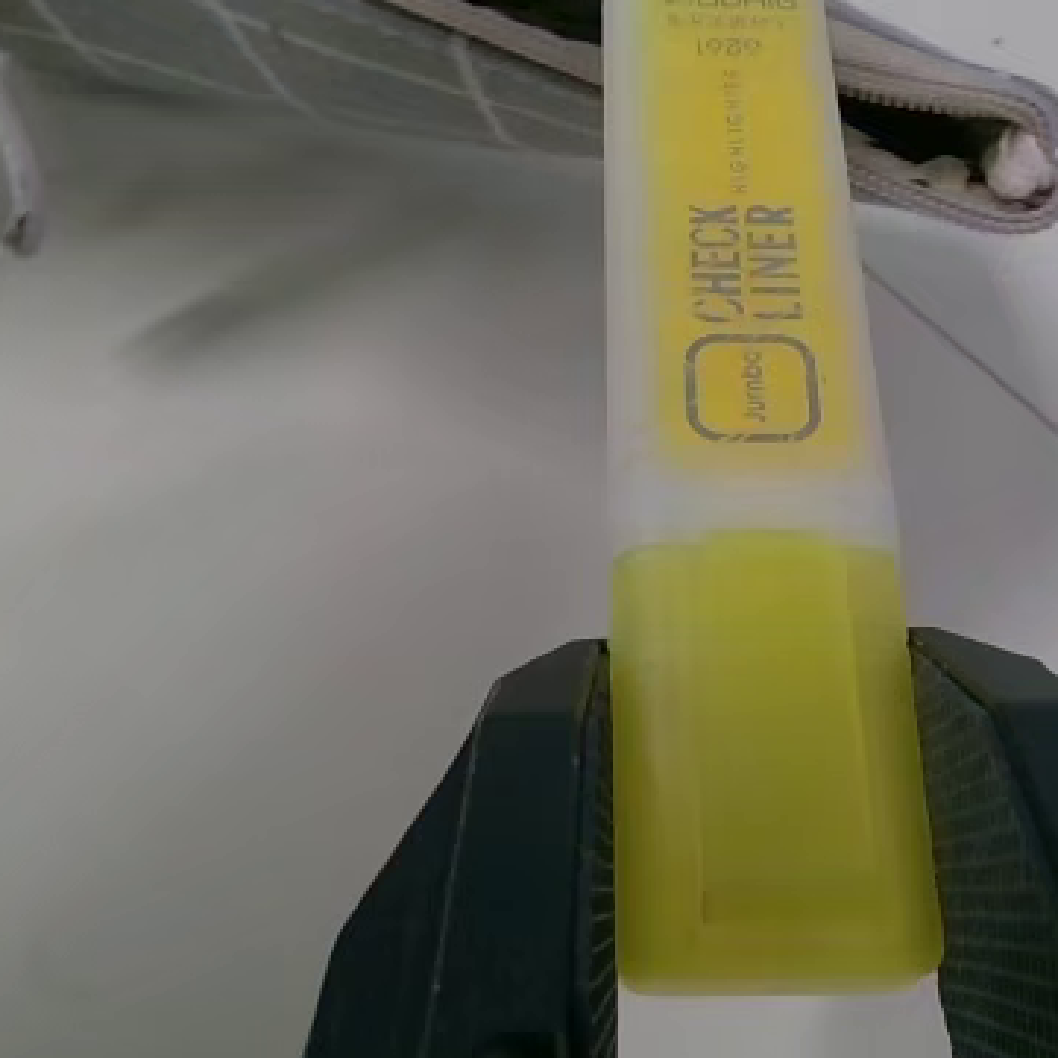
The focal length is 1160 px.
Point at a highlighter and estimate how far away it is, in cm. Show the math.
Pixel: (754, 461)
Opposite edges: (611, 476), (886, 465)
Size in pixels = √((886 − 611)² + (476 − 465)²) = 275 px
Actual size ≈ 2.5 cm
Depth = focal length × actual size ÷ size in pixels = 1160 × 2.5 ÷ 275 = 10.5 cm
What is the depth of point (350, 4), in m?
0.160
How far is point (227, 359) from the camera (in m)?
0.224
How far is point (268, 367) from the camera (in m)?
0.224
